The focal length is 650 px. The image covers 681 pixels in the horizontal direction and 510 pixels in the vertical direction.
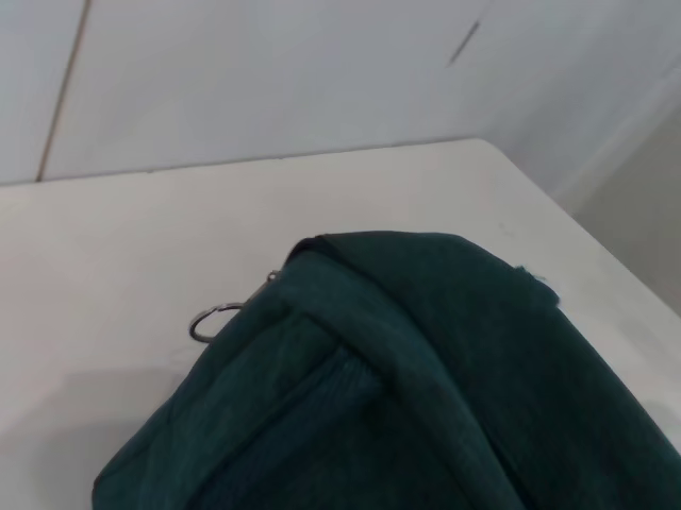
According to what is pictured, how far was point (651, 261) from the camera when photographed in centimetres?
160.1

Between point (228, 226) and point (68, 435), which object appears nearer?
point (68, 435)

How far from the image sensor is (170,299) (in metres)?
0.40

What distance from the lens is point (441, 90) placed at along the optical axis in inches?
26.58

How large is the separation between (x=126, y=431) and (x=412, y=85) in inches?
16.97

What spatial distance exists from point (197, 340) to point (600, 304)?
471 millimetres

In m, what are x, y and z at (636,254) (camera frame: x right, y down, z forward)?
(0.751, -0.009, 1.621)

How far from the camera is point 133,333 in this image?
373mm

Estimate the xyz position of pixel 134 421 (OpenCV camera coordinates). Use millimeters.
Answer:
(-102, 84, 335)

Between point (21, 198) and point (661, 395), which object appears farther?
point (661, 395)

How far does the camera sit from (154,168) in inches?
18.77

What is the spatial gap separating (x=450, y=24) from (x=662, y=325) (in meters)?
0.41

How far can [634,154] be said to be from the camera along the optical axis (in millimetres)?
1576

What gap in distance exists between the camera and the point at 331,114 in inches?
22.58

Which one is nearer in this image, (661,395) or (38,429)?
(38,429)

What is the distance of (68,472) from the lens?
0.989ft

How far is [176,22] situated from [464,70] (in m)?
0.37
